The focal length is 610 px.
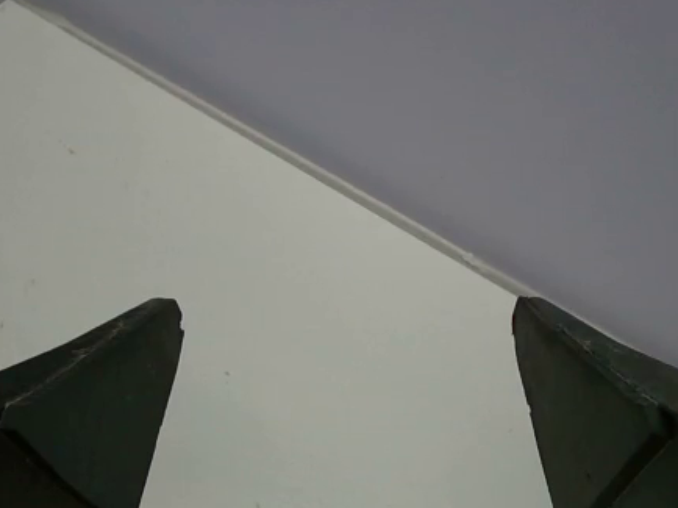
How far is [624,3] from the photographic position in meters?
0.518

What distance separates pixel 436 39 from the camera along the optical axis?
1.913 feet

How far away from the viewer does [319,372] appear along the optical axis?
56.2 centimetres

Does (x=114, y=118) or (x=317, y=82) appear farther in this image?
(x=317, y=82)

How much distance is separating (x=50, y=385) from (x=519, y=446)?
0.630 meters

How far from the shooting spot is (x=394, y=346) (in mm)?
627

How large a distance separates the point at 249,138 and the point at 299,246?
139 millimetres

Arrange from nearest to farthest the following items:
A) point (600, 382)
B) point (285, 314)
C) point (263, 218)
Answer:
point (600, 382), point (285, 314), point (263, 218)

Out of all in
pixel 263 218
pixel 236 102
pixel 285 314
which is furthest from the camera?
pixel 236 102

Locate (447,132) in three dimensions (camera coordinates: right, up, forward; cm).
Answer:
(11.9, 13.3, 66.2)

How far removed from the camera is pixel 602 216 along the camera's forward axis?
0.708 m

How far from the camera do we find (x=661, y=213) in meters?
0.685

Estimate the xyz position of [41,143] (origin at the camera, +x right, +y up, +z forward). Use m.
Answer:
(-0.256, 0.096, 0.535)

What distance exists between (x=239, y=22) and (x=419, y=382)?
40.5 cm

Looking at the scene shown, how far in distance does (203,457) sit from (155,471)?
0.123 ft

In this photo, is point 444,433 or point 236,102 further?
point 236,102

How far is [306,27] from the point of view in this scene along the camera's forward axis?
23.71 inches

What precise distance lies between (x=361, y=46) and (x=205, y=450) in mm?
400

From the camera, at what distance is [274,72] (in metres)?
0.651

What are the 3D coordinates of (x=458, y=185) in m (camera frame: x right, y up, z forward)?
(0.142, 0.081, 0.717)

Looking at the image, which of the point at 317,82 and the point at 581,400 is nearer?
the point at 581,400

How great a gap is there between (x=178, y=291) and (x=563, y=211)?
451 mm

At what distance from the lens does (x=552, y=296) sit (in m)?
0.825
